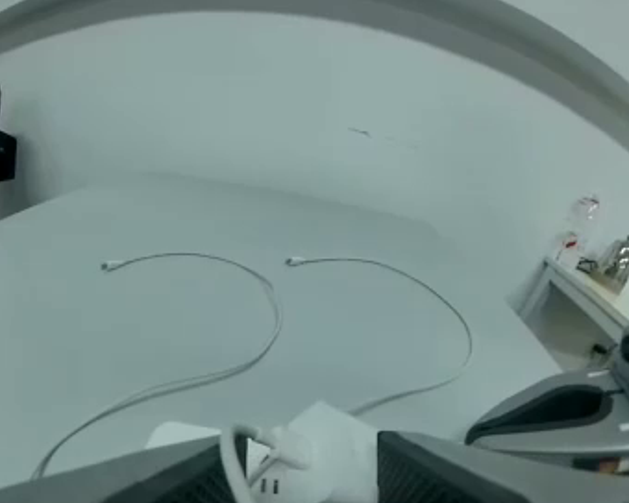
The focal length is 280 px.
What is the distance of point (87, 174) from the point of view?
1092 mm

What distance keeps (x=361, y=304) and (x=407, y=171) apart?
742 mm

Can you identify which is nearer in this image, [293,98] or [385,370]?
[385,370]

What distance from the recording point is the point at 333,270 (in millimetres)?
441

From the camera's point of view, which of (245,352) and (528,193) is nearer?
(245,352)

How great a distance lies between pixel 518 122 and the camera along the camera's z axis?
33.17 inches

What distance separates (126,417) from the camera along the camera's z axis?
0.16 m

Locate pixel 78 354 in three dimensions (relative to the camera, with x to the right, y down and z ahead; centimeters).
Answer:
(-21.4, 8.4, 19.6)

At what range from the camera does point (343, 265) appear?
0.47m

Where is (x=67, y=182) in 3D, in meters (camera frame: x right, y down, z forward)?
(-1.190, -0.386, 1.114)

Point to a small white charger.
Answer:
(333, 455)

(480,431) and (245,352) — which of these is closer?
(480,431)

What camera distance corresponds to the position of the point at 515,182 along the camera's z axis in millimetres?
912

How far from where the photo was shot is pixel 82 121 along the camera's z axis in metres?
1.01

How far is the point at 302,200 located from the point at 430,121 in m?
0.52

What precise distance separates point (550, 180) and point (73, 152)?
2008mm

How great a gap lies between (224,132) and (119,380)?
3.209 feet

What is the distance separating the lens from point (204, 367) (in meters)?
0.22
